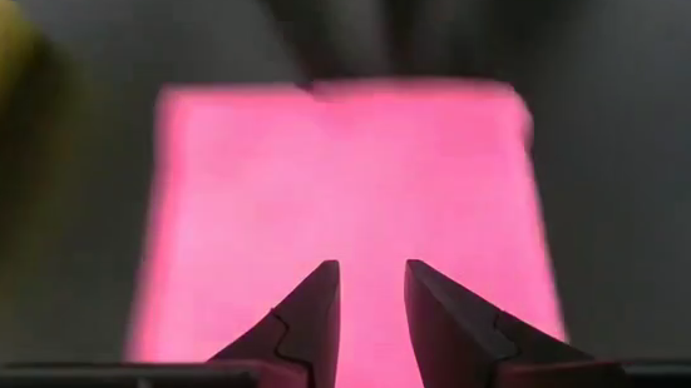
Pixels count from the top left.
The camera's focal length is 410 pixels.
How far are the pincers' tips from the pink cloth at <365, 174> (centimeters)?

8.0 centimeters

